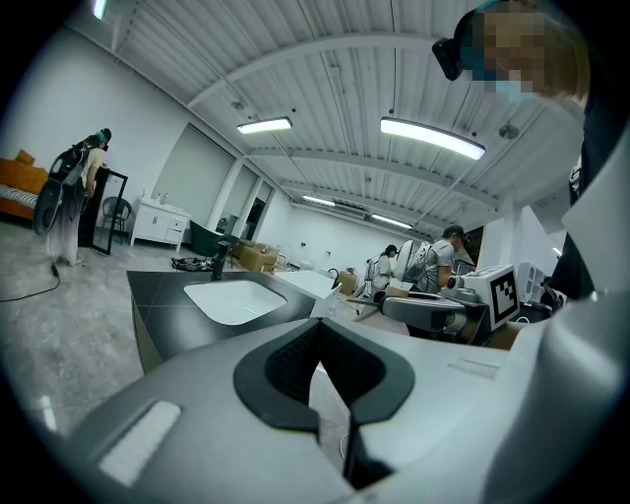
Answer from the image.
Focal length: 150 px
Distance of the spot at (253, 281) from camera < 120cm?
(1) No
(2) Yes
(2) Yes
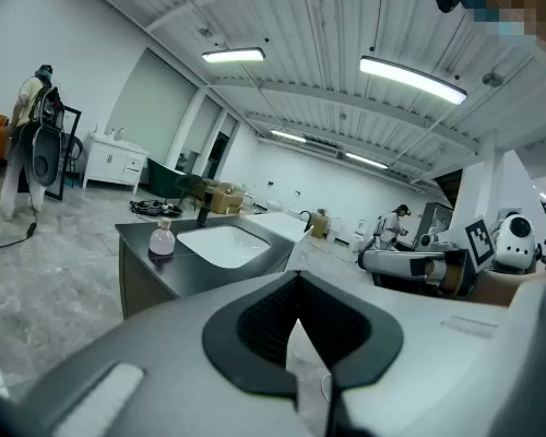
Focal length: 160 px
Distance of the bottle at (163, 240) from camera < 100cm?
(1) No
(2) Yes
(2) Yes
